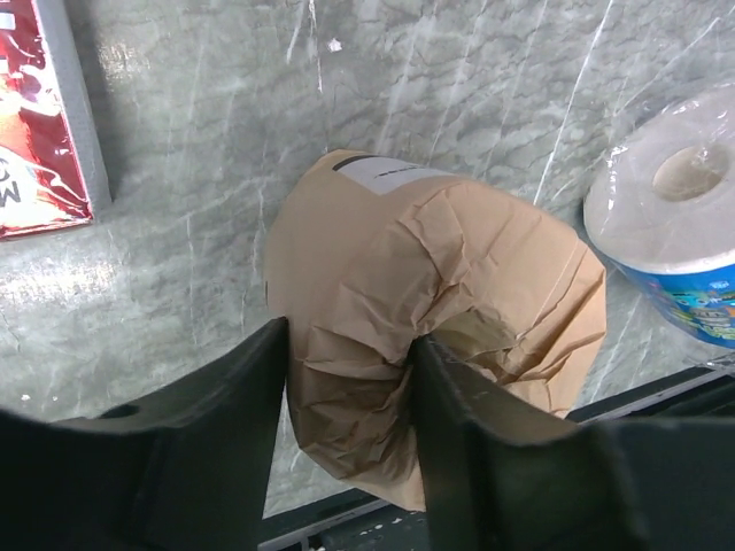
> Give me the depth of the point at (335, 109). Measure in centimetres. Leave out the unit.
20.7
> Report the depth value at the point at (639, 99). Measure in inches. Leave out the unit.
10.6
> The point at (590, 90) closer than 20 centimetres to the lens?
no
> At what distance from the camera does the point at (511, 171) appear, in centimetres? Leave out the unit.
25.3
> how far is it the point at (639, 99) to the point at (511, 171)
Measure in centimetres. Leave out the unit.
9.8
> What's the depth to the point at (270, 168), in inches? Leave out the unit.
8.1
